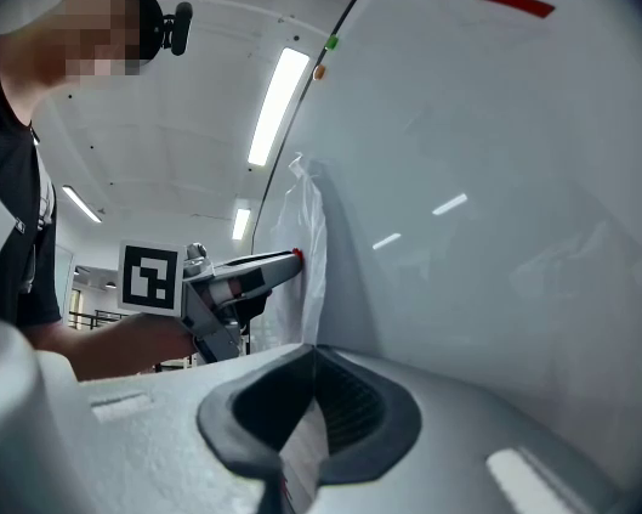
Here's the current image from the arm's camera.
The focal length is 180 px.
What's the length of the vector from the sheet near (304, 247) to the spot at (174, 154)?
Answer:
3817 millimeters
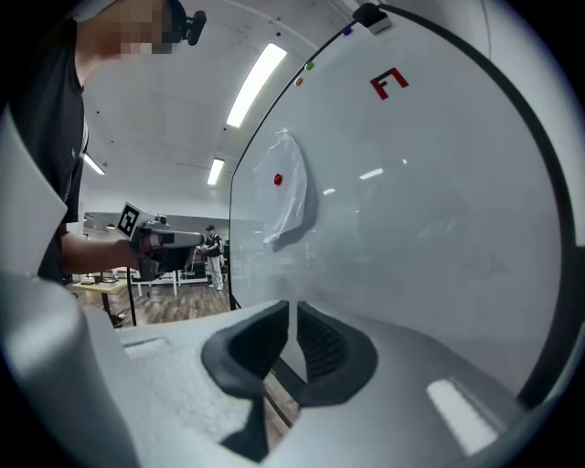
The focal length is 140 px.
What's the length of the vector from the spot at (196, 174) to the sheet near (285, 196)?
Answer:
5082 millimeters
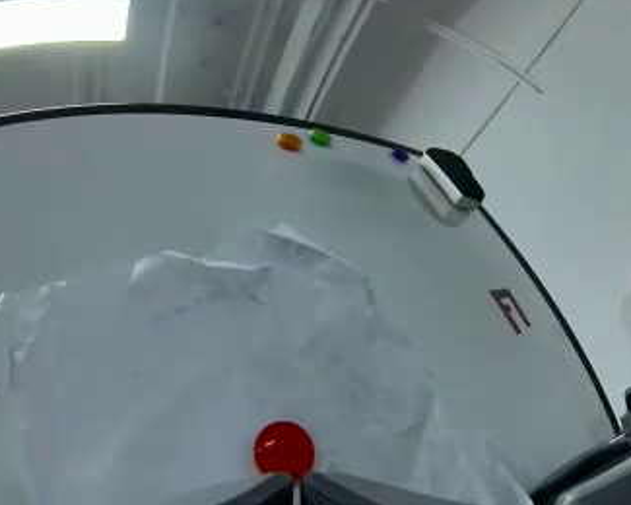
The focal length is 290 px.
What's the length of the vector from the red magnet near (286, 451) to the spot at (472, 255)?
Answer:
328 millimeters
